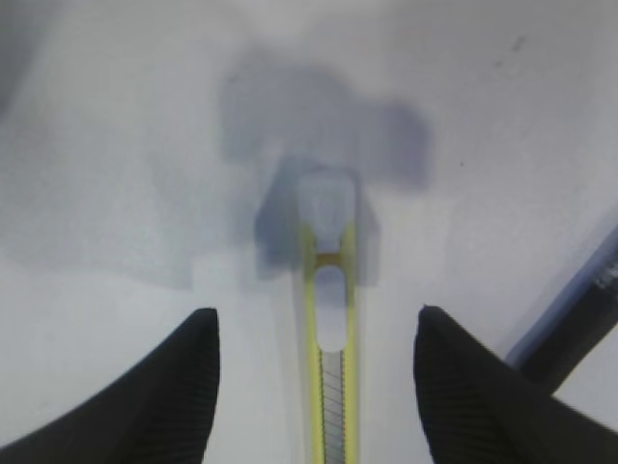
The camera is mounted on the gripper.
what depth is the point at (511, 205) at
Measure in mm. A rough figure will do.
About 139 millimetres.
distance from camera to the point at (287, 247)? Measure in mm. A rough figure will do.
About 142 millimetres.
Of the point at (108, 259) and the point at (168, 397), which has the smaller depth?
The point at (168, 397).
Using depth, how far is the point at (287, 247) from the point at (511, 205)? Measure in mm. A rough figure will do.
About 66 millimetres.
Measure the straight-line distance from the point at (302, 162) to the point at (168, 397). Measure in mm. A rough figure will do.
About 72 millimetres.
